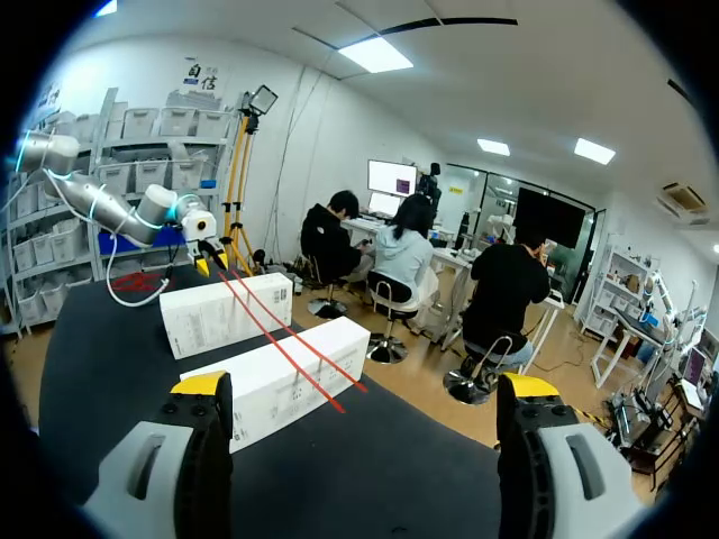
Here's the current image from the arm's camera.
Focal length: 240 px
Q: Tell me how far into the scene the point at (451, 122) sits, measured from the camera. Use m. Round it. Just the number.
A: 3.3
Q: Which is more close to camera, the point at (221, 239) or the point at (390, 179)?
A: point at (221, 239)
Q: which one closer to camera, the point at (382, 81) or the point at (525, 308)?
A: point at (525, 308)
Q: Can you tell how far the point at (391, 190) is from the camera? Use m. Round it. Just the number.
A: 2.5
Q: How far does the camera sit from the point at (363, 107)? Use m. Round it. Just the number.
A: 3.0
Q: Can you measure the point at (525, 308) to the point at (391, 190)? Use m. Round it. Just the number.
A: 1.9
